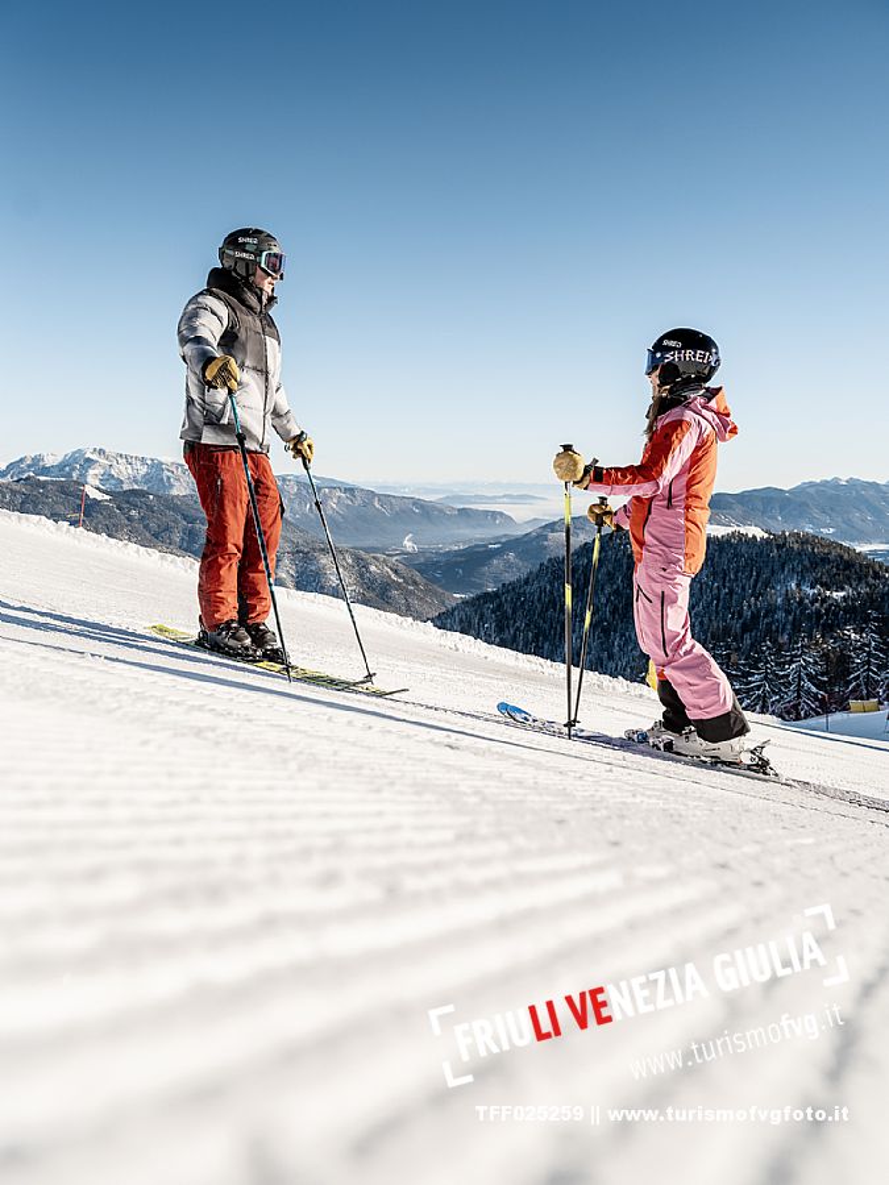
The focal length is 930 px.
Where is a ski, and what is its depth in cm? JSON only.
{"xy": [639, 745], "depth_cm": 386.6}
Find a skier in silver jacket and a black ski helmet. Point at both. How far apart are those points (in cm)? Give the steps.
Skier in silver jacket: at (210, 437), depth ≈ 400.9 cm
Black ski helmet: at (682, 360), depth ≈ 364.9 cm
Gap across the image ≈ 195.5 cm
Depth gap = 400.9 - 364.9 = 36.0 cm
Straight-line distance = sqrt(gap across the image^2 + depth gap^2) = sqrt(195.5^2 + 36.0^2) = 198.8 cm
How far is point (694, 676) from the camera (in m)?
3.694
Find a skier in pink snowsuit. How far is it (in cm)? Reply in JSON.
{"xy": [672, 539], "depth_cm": 365.6}
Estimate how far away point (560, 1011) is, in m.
1.345
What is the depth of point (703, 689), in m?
3.696
